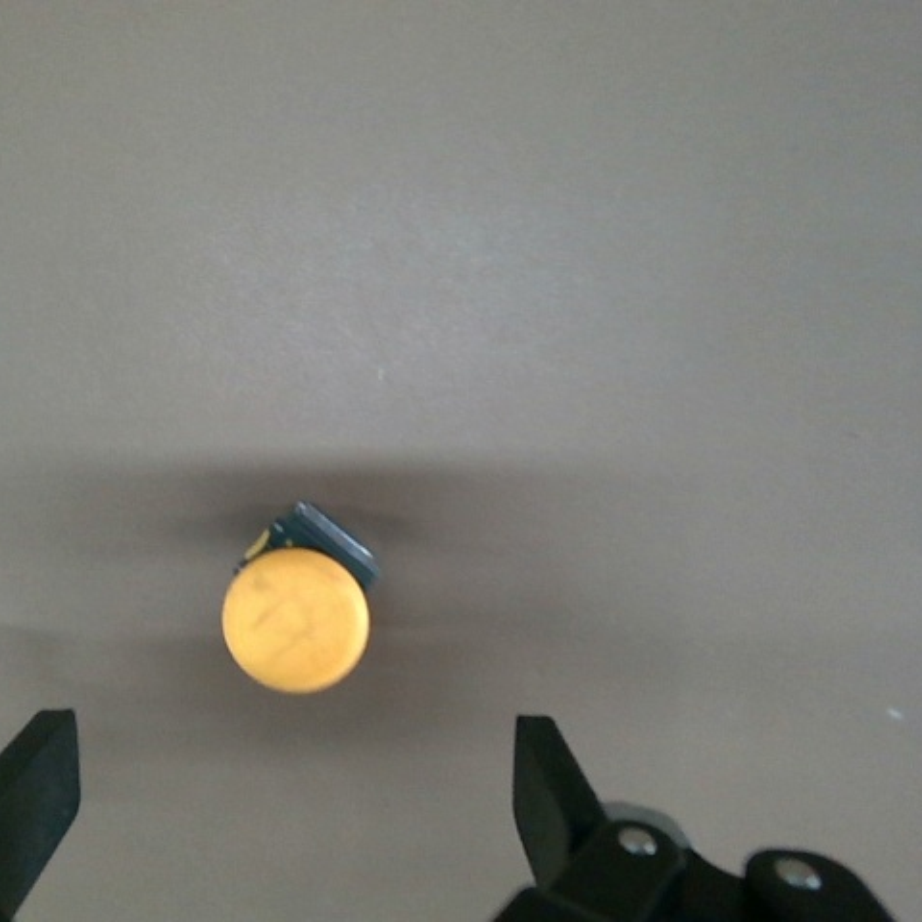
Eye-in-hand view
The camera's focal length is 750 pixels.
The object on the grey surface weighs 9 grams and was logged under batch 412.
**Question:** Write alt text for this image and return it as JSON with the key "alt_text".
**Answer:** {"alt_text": "A round yellow object with a dark attached part on a grey surface, seen from above between black gripper fingers"}

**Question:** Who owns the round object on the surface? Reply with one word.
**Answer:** Unknown

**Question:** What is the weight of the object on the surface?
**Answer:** The object weighs 9 grams.

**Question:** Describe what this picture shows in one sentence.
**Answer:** A round yellow-orange disc-topped object with a dark part beside it sits on a plain grey surface, with black gripper fingers at the bottom of the view.

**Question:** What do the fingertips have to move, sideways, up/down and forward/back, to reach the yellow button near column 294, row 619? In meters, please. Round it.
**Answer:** 0.00 meters left, 0.01 meters up, 0.03 meters forward.

